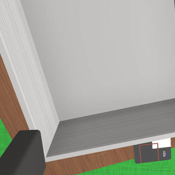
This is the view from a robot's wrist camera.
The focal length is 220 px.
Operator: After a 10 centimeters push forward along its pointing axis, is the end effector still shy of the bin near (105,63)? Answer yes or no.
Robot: Yes.
